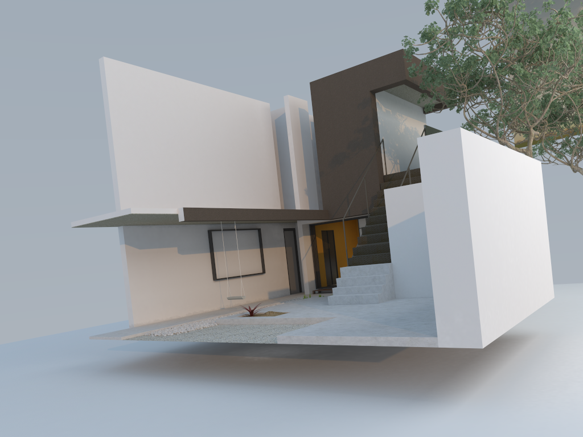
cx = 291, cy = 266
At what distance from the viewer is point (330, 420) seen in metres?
5.52

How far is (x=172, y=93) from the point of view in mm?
12116

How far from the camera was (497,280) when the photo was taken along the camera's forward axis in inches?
236

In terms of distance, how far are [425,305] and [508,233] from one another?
7.78 ft

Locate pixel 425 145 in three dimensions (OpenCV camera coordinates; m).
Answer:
(1.48, -1.33, 5.55)

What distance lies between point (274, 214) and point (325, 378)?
5.27m

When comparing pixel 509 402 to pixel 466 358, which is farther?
pixel 466 358

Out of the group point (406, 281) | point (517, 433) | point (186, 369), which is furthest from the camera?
point (406, 281)

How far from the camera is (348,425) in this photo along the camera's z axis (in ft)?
17.3

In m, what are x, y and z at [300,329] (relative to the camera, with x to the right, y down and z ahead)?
(0.14, 0.93, 7.42)

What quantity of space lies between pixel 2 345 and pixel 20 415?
10.6 metres

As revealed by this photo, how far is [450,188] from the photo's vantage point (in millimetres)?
5425

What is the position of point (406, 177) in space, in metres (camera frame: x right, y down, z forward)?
(2.86, -2.20, 12.48)

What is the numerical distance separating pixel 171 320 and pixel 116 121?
14.8 ft

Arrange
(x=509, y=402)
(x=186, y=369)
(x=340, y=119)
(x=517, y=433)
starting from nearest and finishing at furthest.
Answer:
(x=517, y=433)
(x=509, y=402)
(x=186, y=369)
(x=340, y=119)

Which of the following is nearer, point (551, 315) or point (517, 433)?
point (517, 433)

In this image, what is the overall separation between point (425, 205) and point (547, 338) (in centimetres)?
442

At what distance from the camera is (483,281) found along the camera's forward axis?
5.53m

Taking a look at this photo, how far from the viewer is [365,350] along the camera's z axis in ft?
30.0

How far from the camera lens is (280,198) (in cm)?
1598

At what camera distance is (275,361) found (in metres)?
8.98

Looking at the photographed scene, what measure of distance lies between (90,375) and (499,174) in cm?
787

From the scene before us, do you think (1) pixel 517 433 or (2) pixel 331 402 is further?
(2) pixel 331 402
